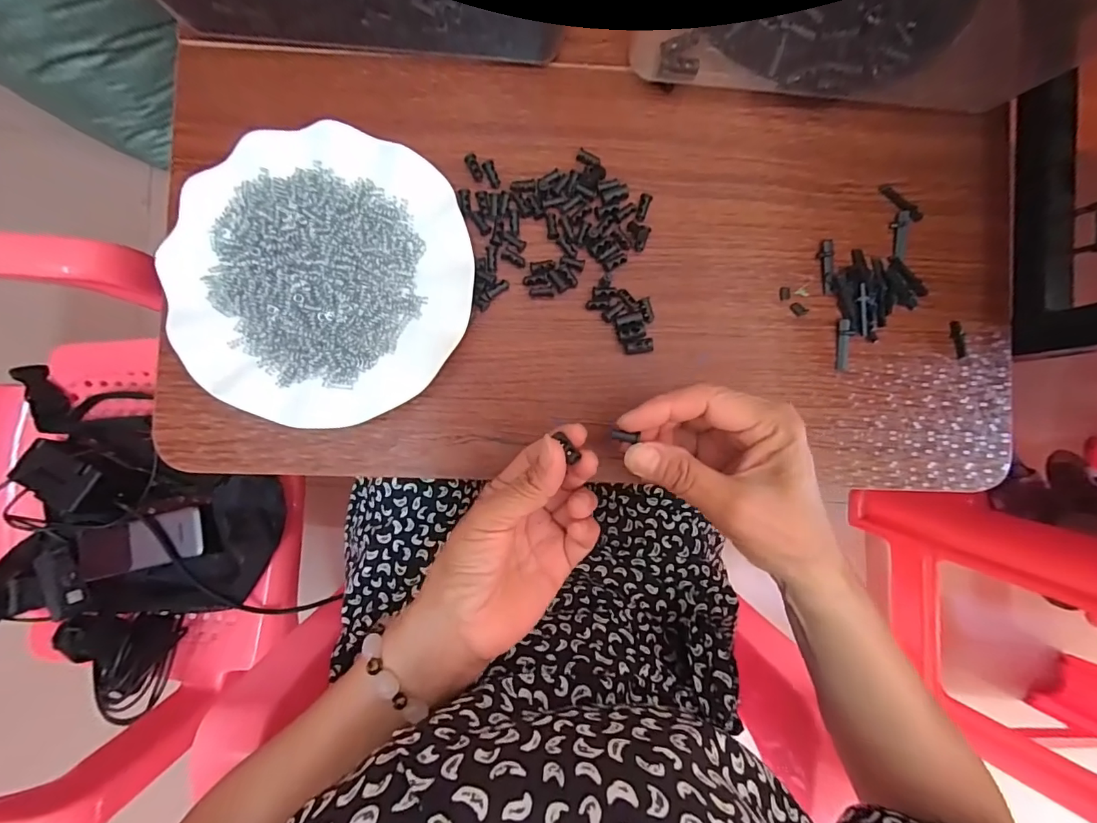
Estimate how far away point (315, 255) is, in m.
0.29
